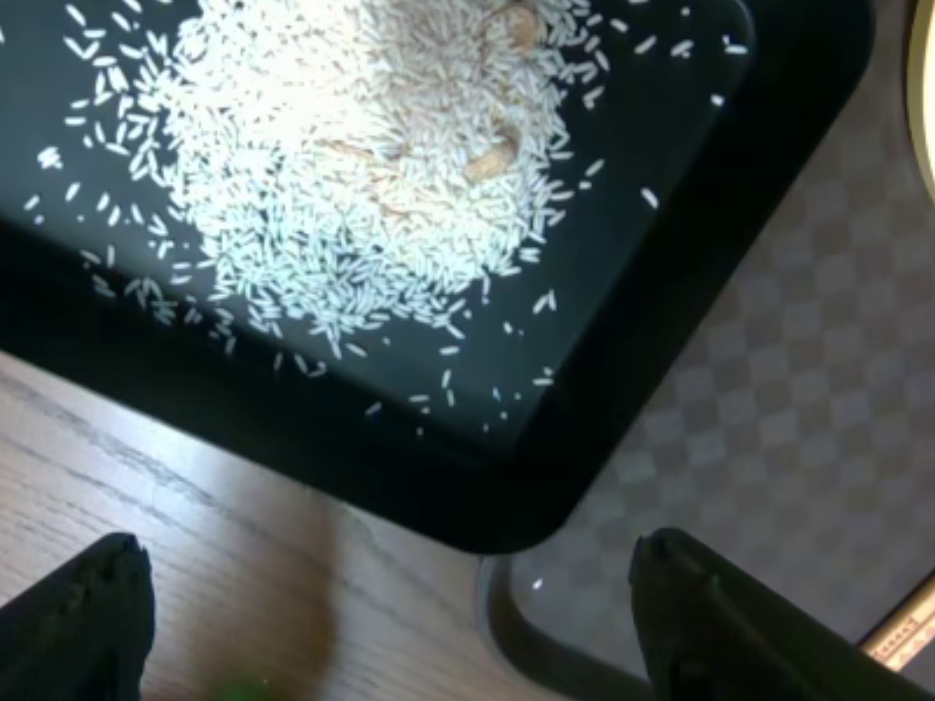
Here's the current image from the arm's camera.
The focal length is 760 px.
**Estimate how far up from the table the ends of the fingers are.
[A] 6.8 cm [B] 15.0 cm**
B

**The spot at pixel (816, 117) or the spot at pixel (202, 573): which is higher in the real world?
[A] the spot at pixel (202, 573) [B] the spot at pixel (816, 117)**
B

